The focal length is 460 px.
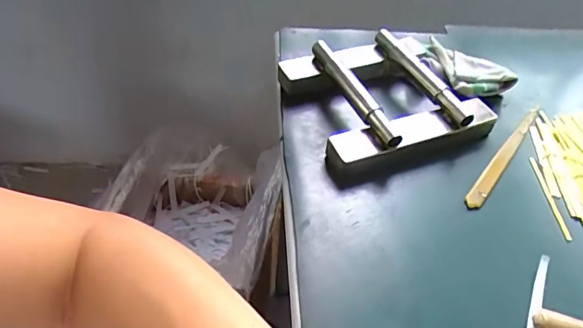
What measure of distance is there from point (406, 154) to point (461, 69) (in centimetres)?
17.9

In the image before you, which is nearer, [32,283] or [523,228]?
[32,283]

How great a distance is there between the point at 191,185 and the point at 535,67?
0.742 m

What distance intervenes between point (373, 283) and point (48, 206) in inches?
10.05

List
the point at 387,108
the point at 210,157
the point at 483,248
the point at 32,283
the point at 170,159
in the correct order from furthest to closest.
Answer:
1. the point at 210,157
2. the point at 170,159
3. the point at 387,108
4. the point at 483,248
5. the point at 32,283

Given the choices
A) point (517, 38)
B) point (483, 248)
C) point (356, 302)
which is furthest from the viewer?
point (517, 38)

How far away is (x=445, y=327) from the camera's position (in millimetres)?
365

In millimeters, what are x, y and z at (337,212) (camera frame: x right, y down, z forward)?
(44, 46, 435)

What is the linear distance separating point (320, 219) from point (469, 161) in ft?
0.640

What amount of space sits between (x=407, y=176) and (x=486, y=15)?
0.987 meters

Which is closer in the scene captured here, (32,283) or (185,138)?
(32,283)

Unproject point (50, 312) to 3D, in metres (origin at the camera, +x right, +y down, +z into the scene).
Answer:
(-0.130, 0.081, 0.248)

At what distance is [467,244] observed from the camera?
42.4cm

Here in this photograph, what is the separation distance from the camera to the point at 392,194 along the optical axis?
1.535 ft

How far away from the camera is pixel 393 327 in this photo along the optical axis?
363 mm

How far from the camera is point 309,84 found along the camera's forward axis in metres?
0.559

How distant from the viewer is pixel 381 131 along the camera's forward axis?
0.479 meters

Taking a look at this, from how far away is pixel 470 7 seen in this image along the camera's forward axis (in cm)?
123.1

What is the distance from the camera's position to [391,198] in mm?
465

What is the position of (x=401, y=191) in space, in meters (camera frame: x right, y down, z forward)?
(0.114, 0.029, 0.470)

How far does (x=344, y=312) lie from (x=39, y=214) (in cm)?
23.6

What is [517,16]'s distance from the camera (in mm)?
1292

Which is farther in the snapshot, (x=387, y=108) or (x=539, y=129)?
(x=387, y=108)
